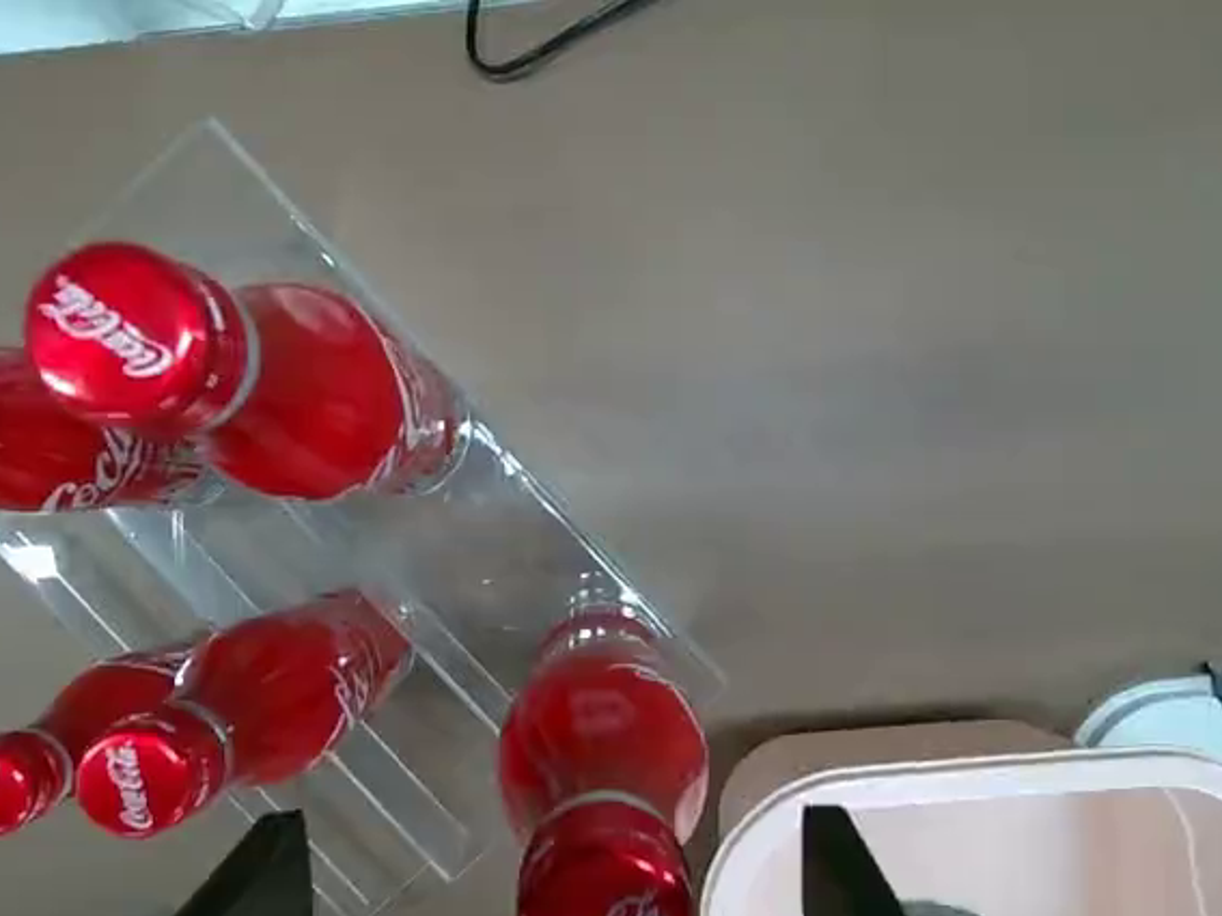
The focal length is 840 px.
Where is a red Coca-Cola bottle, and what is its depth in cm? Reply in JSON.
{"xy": [276, 684], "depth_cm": 24.5}
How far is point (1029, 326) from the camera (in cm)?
45.2
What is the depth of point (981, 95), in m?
0.447
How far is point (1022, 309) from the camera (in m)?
0.452
